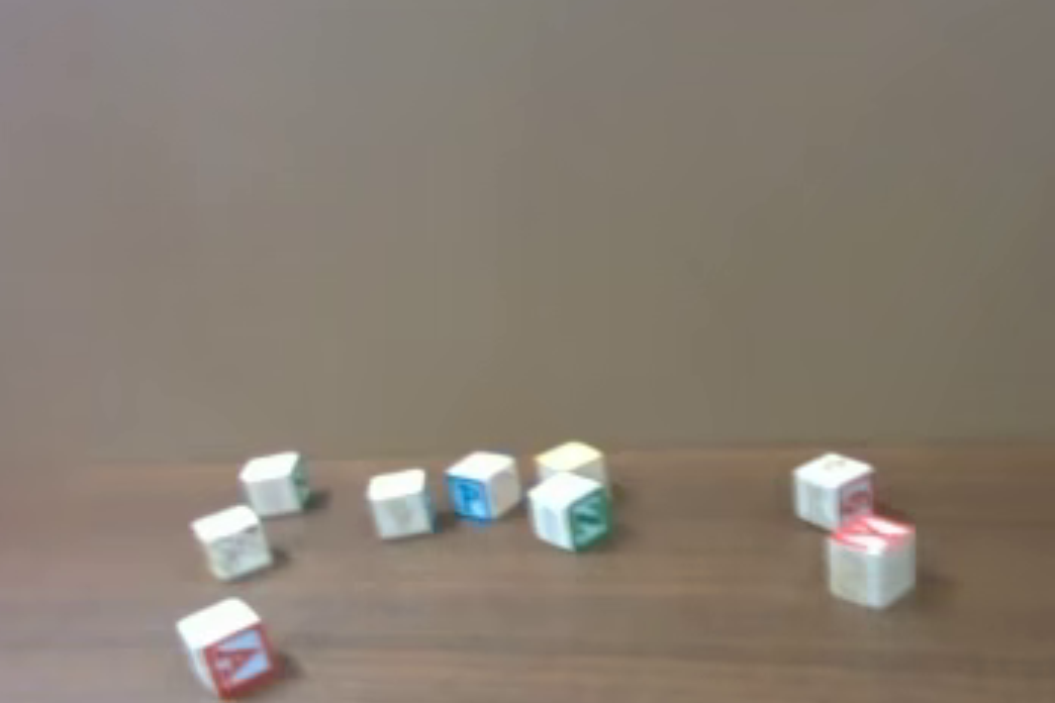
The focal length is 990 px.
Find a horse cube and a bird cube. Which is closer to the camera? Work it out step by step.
Horse cube: pixel (486, 492), depth ≈ 57.7 cm
Bird cube: pixel (871, 543), depth ≈ 44.5 cm
Compare the depths: 44.5 < 57.7
Answer: bird cube
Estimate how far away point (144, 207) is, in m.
0.651
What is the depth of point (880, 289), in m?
0.578
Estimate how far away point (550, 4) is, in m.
0.542
